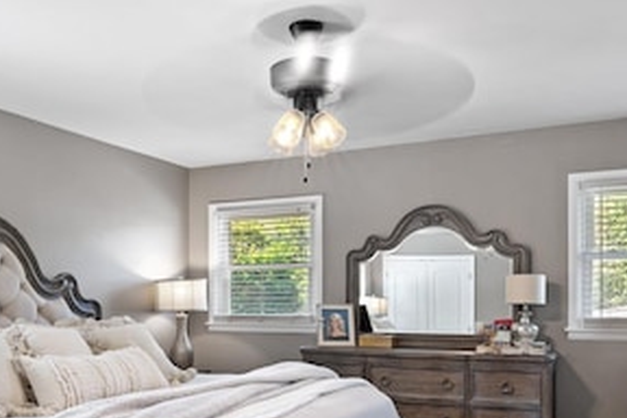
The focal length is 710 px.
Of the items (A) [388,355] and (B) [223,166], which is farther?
(B) [223,166]

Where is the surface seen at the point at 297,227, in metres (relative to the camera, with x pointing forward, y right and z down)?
(5.59, -0.14, 0.16)

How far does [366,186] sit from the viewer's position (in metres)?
5.34

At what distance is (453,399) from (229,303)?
6.84 feet

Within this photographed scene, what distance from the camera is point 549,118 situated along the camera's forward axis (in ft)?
15.2

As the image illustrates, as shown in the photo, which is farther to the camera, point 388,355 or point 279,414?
point 388,355

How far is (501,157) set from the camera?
16.3ft

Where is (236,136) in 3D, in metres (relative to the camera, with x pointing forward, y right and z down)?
(4.90, -0.54, -0.50)

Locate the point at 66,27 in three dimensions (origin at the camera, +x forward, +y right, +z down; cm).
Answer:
(297, -105, -76)

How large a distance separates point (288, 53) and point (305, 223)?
2430mm

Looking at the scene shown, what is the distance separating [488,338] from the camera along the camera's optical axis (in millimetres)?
4741

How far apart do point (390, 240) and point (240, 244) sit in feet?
4.28

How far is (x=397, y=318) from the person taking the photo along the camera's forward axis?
510cm

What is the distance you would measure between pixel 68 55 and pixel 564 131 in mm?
3192

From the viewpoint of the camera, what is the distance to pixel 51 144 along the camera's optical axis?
180 inches

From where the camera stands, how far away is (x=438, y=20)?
2980 millimetres

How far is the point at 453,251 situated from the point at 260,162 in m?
1.71

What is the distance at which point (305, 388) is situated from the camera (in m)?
3.32

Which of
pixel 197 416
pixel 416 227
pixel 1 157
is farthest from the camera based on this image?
pixel 416 227

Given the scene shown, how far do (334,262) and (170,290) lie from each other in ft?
4.15

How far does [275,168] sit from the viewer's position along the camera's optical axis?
567 centimetres

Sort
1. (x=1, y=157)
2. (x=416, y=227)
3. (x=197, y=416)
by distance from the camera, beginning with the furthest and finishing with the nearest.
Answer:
(x=416, y=227)
(x=1, y=157)
(x=197, y=416)

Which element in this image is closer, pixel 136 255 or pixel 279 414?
pixel 279 414
